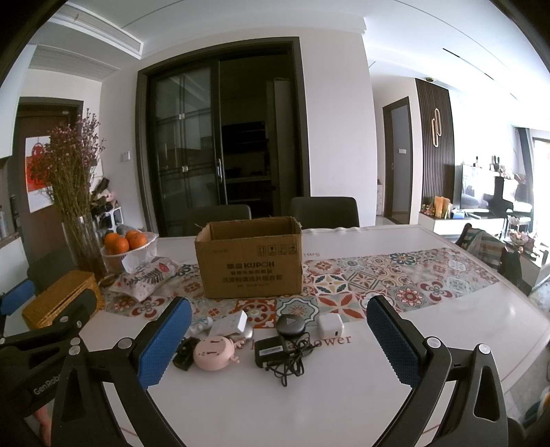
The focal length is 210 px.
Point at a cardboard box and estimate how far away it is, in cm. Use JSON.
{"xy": [245, 258], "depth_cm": 44.5}
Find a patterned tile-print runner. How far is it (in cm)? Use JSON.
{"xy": [413, 280], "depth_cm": 48.4}
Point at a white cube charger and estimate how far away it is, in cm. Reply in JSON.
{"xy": [329, 323], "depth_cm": 34.9}
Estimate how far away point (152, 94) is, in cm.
146.1
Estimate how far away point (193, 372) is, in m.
0.280
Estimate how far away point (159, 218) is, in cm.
188.8
